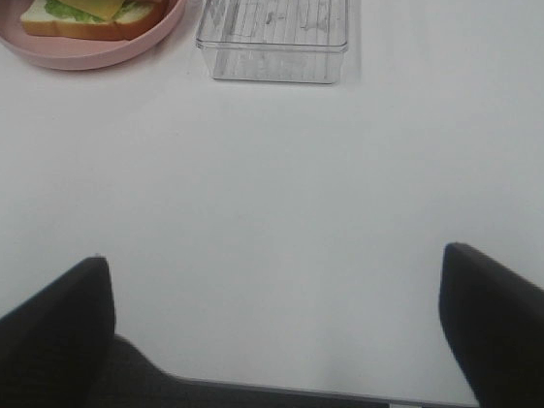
With respect to the gripper, is the tray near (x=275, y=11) located on the left or on the right?
right
Is the plate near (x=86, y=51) less than 200 millimeters away from the gripper tips or not?
nope
